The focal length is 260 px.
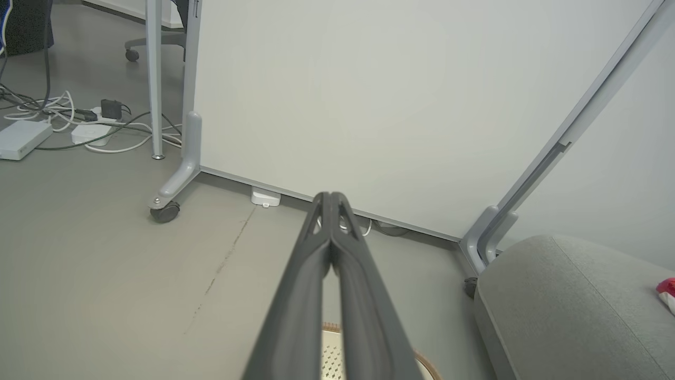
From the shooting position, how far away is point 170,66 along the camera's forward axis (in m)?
1.777

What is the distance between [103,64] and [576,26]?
6.992ft

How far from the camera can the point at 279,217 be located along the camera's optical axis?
2.700 feet

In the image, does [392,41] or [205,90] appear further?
[205,90]

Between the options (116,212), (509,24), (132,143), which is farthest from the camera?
(132,143)

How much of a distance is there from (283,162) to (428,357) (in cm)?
62.8

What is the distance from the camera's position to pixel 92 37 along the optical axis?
5.759 ft

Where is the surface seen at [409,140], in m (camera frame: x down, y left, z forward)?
(-0.116, -0.201, 0.720)

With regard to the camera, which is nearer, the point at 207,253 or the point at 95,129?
the point at 207,253

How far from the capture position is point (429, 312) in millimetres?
700

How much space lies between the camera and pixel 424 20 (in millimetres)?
570

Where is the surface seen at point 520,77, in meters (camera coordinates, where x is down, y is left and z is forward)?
(-0.257, -0.453, 0.624)

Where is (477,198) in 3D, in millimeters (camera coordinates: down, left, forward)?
(53, -445, 814)

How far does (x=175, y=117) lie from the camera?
1.231 meters

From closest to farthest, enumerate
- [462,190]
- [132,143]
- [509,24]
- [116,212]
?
[509,24] → [116,212] → [462,190] → [132,143]

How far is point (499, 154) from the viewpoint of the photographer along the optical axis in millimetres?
733

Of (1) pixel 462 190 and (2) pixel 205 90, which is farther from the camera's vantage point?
(1) pixel 462 190

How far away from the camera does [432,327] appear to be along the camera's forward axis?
66.4 centimetres

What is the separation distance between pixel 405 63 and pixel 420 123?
0.528ft

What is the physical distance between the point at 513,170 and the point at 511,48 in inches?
13.58

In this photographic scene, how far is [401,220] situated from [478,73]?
48.3 cm

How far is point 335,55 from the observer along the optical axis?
0.615 metres

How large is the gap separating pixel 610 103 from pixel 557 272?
0.499m
